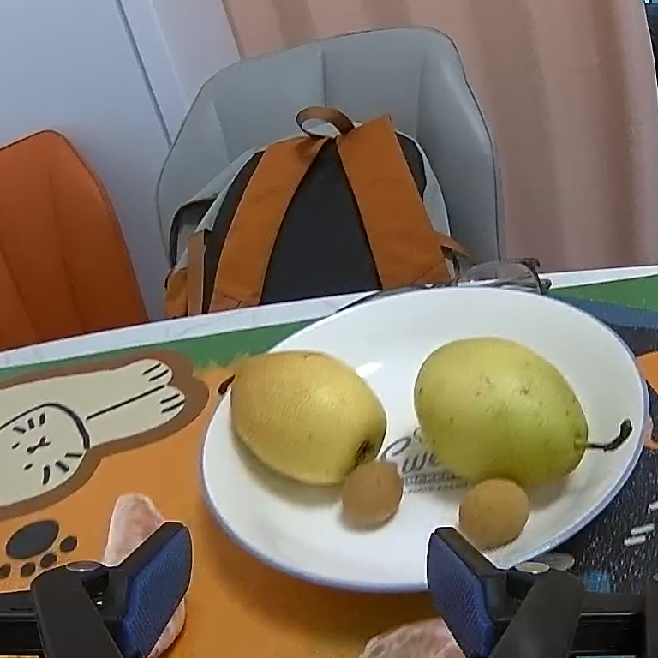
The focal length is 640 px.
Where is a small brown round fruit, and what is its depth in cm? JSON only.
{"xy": [493, 512], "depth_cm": 23.8}
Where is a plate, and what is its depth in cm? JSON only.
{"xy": [289, 523], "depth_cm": 28.4}
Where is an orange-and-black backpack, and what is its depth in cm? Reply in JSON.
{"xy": [337, 206], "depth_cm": 69.2}
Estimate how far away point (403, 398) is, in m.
0.343
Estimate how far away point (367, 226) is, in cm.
66.4
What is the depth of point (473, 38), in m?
1.247
